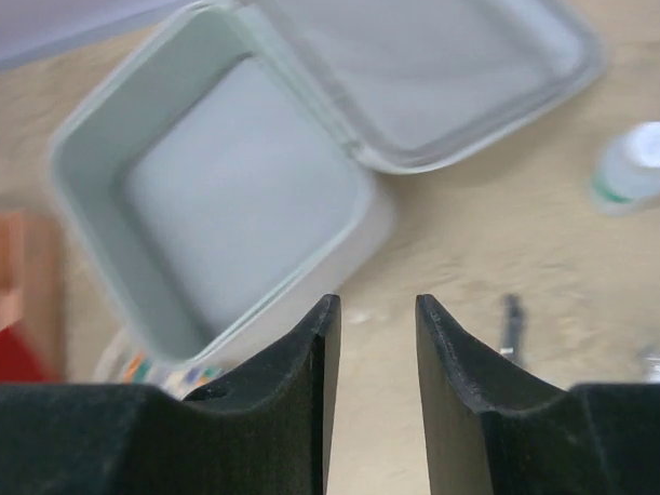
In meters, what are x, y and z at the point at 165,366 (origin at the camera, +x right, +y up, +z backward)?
(-0.122, -0.090, -0.364)

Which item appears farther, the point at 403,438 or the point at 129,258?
the point at 129,258

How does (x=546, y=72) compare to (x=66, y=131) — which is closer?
(x=546, y=72)

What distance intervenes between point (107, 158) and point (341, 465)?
0.360m

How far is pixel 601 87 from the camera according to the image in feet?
1.180

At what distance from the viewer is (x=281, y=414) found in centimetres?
6.5

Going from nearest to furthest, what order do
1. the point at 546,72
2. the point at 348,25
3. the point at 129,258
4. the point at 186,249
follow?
the point at 546,72 → the point at 348,25 → the point at 129,258 → the point at 186,249

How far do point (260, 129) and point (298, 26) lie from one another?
0.112 meters

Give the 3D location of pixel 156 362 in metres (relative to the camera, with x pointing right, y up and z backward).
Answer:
(-0.130, -0.087, -0.368)

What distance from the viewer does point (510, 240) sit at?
1.201 feet

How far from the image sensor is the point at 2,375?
311 mm

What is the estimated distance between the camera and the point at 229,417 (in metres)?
0.045

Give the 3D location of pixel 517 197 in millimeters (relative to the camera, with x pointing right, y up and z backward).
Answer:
(154, 41, -369)

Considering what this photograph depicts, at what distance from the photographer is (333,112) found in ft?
1.124

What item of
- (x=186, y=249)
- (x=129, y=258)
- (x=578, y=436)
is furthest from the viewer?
(x=186, y=249)

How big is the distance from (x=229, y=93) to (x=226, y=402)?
1.485 ft

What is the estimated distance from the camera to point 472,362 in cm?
8.7

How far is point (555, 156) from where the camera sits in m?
0.364

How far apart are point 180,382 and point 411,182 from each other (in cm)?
27.3

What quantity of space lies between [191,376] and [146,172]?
212 millimetres

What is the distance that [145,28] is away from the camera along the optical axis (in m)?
0.551
